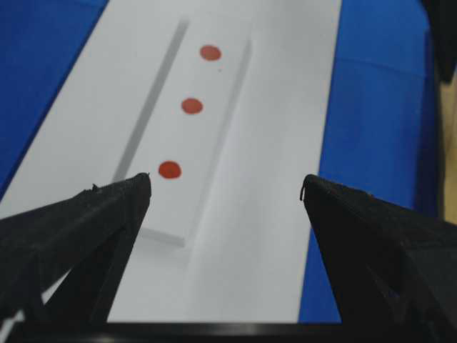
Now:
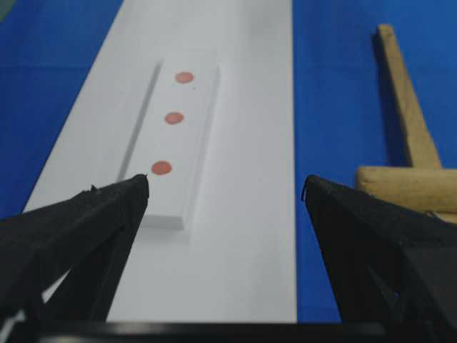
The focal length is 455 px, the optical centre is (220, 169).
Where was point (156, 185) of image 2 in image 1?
[160, 190]
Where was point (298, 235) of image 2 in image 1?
[305, 275]
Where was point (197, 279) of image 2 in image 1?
[191, 310]
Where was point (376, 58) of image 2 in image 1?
[427, 63]
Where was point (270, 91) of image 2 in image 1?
[303, 86]
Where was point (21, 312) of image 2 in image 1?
on the gripper
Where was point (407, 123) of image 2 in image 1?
[447, 163]
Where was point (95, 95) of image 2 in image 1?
[105, 51]
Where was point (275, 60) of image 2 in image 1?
[314, 44]
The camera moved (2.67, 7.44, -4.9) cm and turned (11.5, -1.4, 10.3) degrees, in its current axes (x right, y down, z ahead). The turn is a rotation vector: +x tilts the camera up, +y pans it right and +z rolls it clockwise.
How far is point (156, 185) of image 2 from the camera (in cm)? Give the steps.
In image 1: (160, 190)
Lens distortion: small
Corrected for the turn = (160, 190) rotated by (-11.5, 1.4, -10.3) degrees = (183, 293)
Parallax in y = 293 - 185 = 108 px
Pixels from centre = 293 - 169 = 124 px
Depth = (focal length * move down - pixels from centre * move ahead) / parallax = (455 * 7.44 - 124 * (-4.9)) / 108 = (3385.2 - (-607.6)) / 108 = 3992.8 / 108 = 37.0 cm
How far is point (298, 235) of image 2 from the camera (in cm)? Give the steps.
In image 1: (305, 275)
Lens distortion: small
Corrected for the turn = (305, 275) rotated by (-11.5, 1.4, -10.3) degrees = (350, 358)
Parallax in y = 358 - 235 = 123 px
Pixels from centre = 358 - 169 = 189 px
Depth = (focal length * move down - pixels from centre * move ahead) / parallax = (455 * 7.44 - 189 * (-4.9)) / 123 = (3385.2 - (-926.1)) / 123 = 4311.3 / 123 = 35.1 cm
